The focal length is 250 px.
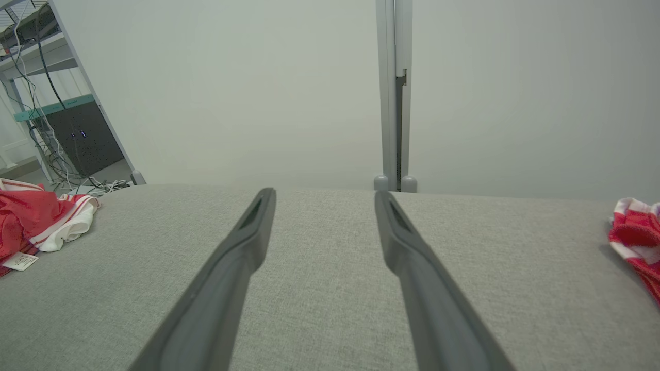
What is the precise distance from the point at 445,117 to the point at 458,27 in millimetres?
170

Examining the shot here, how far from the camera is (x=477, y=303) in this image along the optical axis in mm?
199

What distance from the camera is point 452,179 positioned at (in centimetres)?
60.5

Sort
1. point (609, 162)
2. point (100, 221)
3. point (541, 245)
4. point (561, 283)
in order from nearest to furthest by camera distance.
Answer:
point (561, 283) → point (541, 245) → point (100, 221) → point (609, 162)

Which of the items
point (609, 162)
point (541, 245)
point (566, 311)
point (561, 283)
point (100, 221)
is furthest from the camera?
point (609, 162)

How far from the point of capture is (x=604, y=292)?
0.193 meters

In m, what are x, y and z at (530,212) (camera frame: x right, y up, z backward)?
(0.248, -0.036, -0.302)

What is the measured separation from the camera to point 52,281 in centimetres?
29.2

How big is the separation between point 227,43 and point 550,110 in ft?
2.377

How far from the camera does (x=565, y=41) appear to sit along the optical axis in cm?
41.6

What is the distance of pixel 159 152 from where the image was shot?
34.93 inches

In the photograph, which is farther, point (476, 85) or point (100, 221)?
point (476, 85)

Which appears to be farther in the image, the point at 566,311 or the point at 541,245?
the point at 541,245

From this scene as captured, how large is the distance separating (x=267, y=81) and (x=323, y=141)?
8.10 inches

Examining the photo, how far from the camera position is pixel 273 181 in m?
0.785

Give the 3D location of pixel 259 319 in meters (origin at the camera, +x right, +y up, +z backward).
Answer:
(-0.059, -0.116, -0.212)

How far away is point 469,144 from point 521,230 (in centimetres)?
33.1

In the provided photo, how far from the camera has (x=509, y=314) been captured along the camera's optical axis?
0.189 meters

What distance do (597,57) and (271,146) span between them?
2.345 feet

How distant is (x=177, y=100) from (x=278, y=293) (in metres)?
0.744

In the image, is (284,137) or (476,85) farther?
(284,137)

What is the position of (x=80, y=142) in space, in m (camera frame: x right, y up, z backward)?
(-1.647, 0.266, -1.609)

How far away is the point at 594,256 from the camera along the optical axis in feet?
0.737
